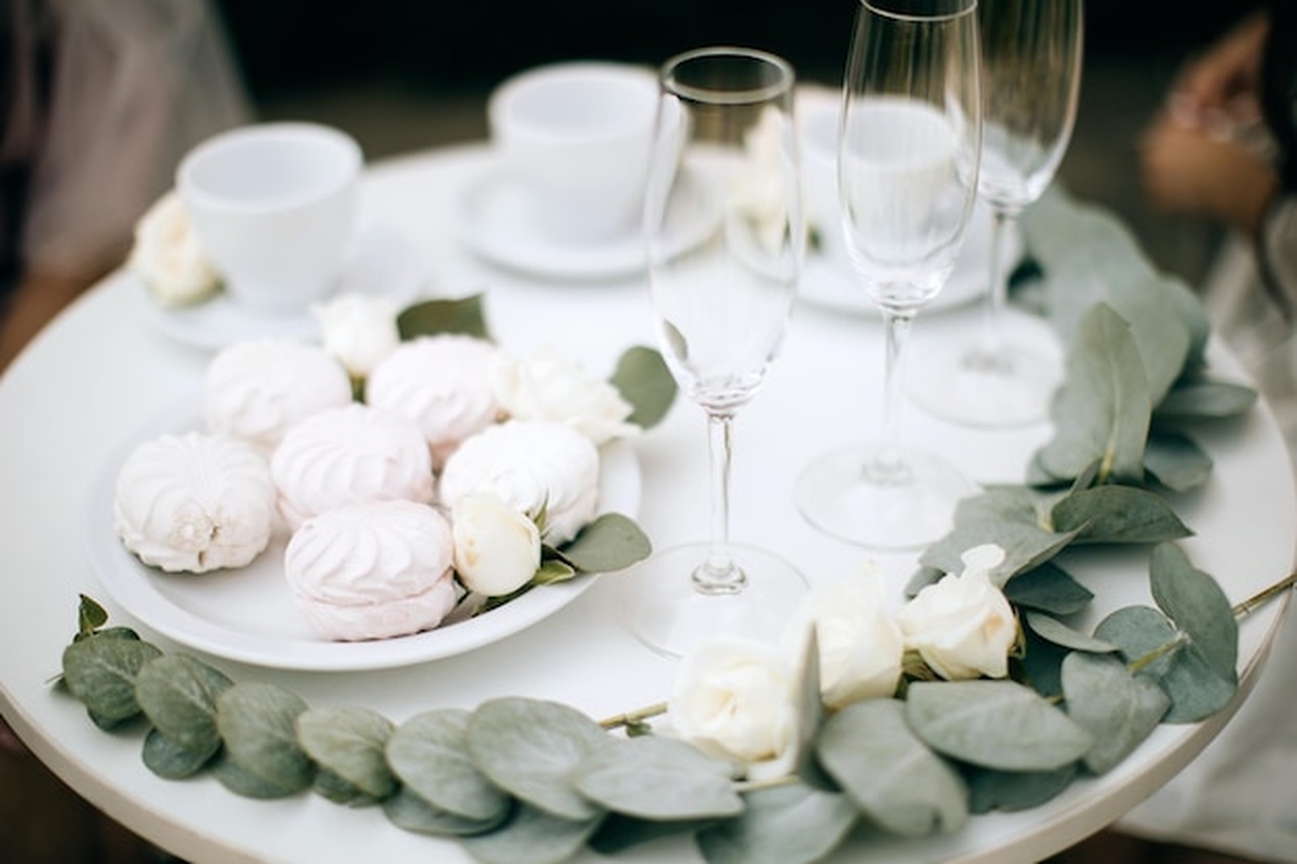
Roughly how long would you say the green leaf located at (995,726) is? No need to be exact. Tell me briefly.
Answer:
Looks like 6 cm.
Determine the physical width of the white teacup located at (274,210). No need to be exact. Tell me briefly.
Answer:
9 cm
For my lab report, what is the width of the zephyr marshmallow located at (371,570)? No need to be exact. Tell me briefly.
Answer:
6 cm, roughly.
real length of the champagne flute located at (722,318)? No need to be exact. Answer in a sentence.
Answer:
I make the champagne flute located at (722,318) about 20 cm.
